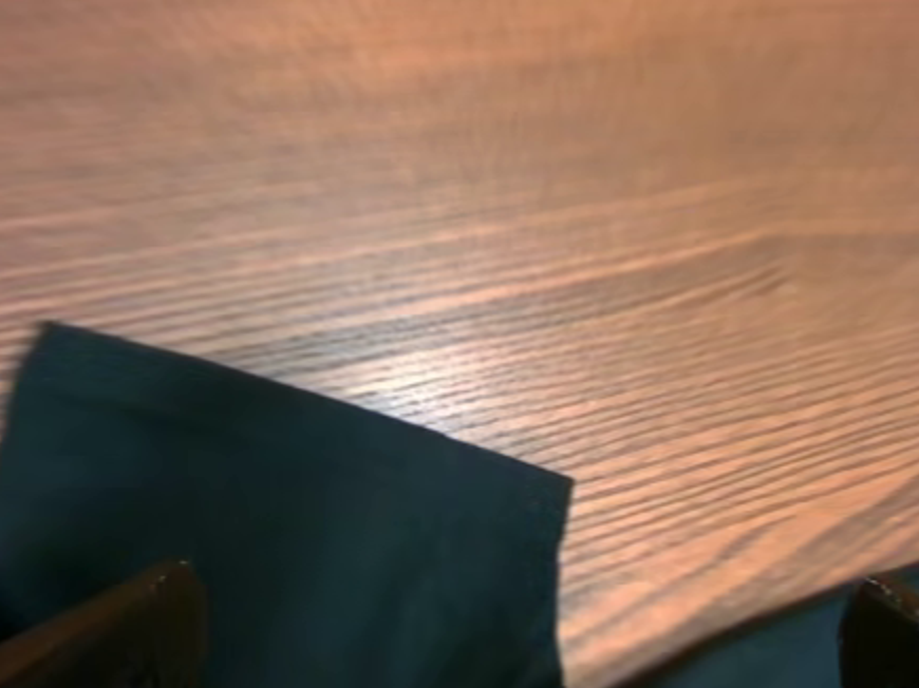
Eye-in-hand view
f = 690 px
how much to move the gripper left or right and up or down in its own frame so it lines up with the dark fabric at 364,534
Left by 1.8 in and down by 2.3 in
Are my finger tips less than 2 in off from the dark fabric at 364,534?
Nope
